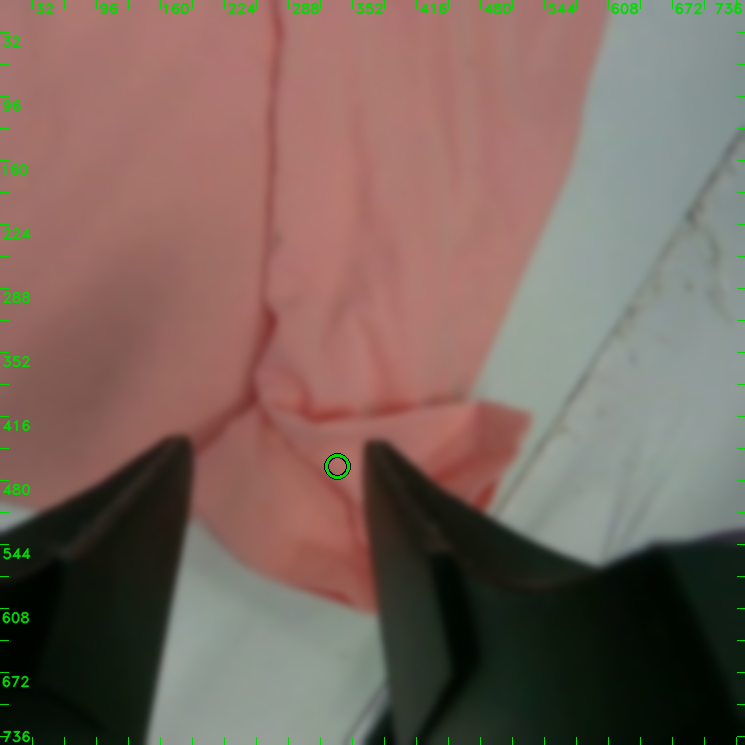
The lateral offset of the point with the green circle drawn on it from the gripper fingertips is 0.024 metres right.
